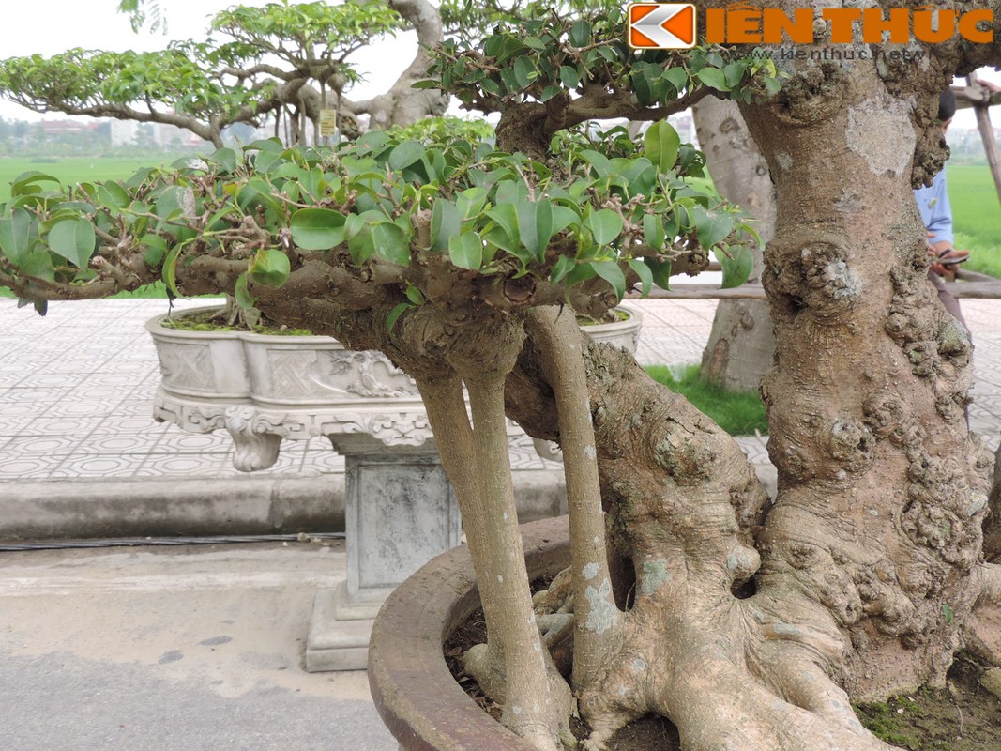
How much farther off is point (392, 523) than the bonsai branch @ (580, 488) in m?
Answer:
0.70 metres
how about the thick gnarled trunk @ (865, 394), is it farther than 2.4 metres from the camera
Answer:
no
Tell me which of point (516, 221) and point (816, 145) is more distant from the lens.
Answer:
point (816, 145)
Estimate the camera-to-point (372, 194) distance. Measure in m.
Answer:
1.14 metres
